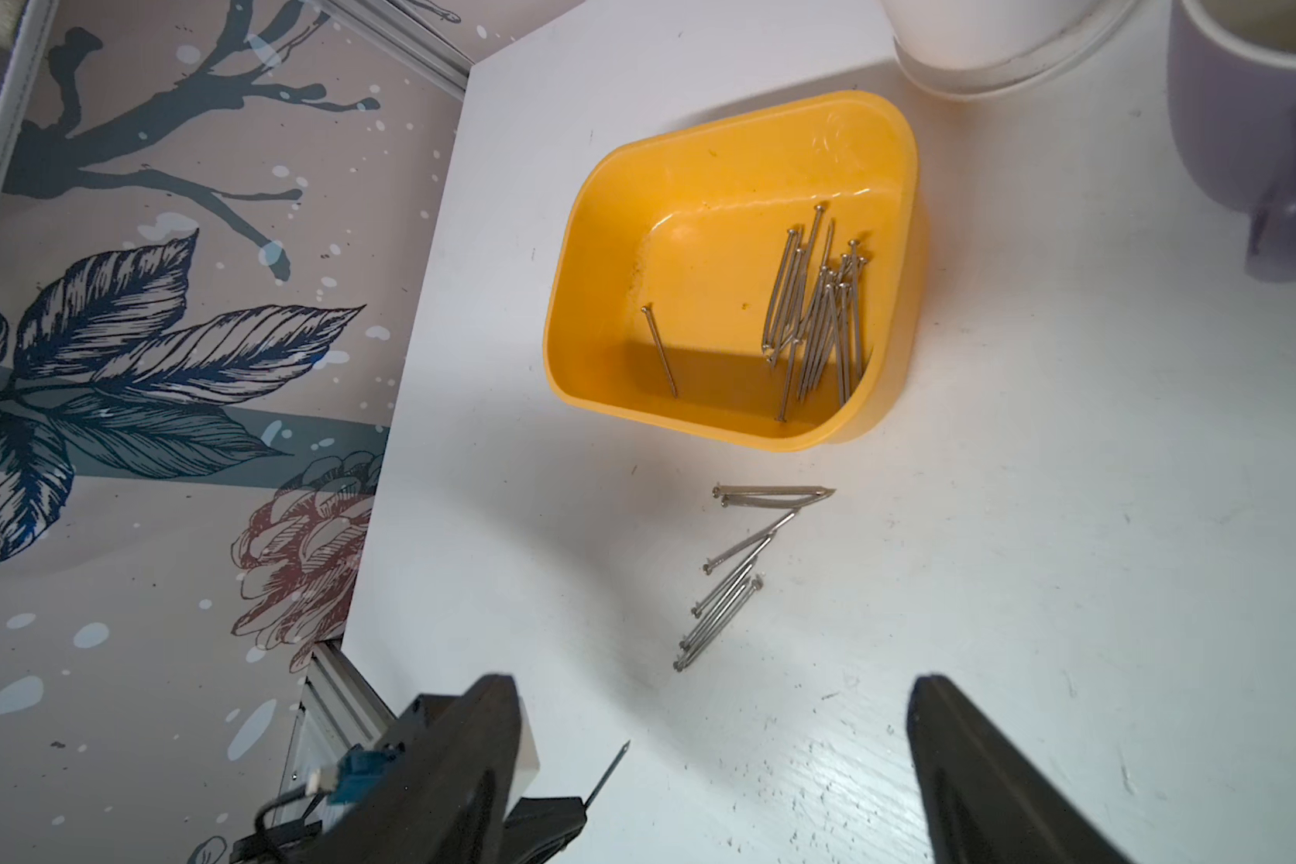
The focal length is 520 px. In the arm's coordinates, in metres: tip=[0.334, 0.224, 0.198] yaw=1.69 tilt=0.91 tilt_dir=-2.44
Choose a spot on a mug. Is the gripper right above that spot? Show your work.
Mug: at (1269, 84)
Going straight down, the gripper lands at: (950, 612)
Error right in the picture ≈ 0.113 m
Error up in the picture ≈ 0.135 m
Picture right, in the arm's axes = (cos(yaw), sin(yaw)) = (cos(1.69), sin(1.69)) = (-0.119, 0.993)
Picture up, in the arm's axes = (-sin(yaw), cos(yaw)) = (-0.993, -0.119)
Move = error right × picture right + error up × picture up = 0.113 × (-0.119, 0.993) + 0.135 × (-0.993, -0.119) = (-0.148, 0.096) m
New position = tip + move = (0.334, 0.224) + (-0.148, 0.096) = (0.186, 0.320) m
Distance to move = √((-0.148)² + 0.096²) = 0.176 m
Lined up (within 0.02 m)? 0.176 ≥ 0.02, so no
